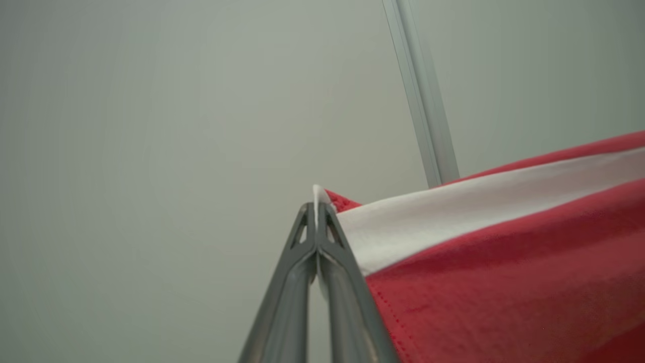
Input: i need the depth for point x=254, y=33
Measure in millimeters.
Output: Approx. 406 mm.
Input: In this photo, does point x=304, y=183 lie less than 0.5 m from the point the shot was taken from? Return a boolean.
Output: True
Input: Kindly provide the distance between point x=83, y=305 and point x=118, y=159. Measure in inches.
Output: Approx. 8.9 in.
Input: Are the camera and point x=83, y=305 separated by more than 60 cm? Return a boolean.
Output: False
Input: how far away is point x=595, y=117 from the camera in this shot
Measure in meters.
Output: Approx. 0.491 m.
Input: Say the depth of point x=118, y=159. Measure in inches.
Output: Approx. 14.6 in.
